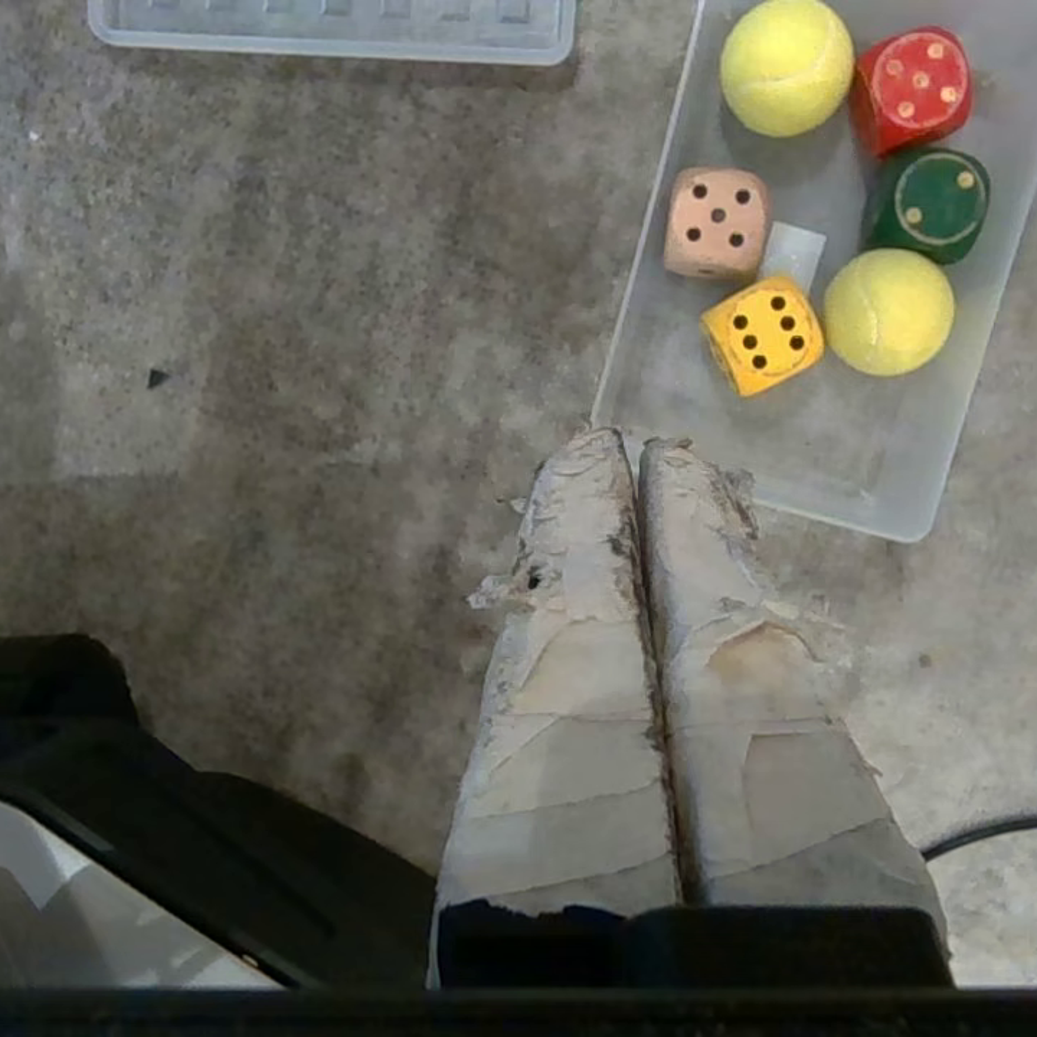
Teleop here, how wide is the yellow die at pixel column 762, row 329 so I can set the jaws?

~5.4 centimetres.

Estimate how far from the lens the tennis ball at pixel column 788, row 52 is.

~44.9 centimetres.

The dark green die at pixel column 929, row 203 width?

~5.7 centimetres.

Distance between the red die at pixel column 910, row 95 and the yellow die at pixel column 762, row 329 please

~13.5 centimetres.

